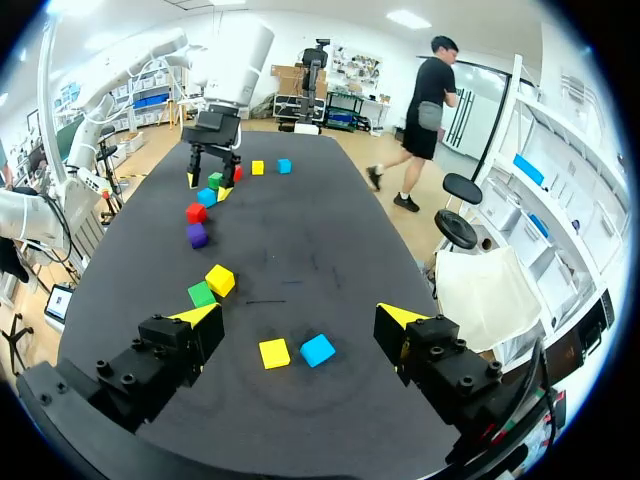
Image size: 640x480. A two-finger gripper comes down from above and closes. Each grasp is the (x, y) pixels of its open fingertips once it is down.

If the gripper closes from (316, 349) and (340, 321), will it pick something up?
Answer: No

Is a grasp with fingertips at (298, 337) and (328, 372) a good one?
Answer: Yes

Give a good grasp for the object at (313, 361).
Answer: [[298, 363], [332, 343]]

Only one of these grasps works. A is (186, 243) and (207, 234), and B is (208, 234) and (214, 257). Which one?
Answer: A

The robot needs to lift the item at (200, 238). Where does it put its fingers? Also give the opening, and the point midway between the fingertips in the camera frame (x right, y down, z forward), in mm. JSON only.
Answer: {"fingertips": [[184, 244], [211, 234]], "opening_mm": 54, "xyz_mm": [-196, 13, 347]}

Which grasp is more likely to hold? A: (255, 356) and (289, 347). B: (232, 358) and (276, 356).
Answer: A

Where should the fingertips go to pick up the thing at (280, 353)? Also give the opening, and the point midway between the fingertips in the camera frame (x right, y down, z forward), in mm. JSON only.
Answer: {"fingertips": [[254, 360], [294, 352]], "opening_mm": 52, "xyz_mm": [-40, 154, 229]}

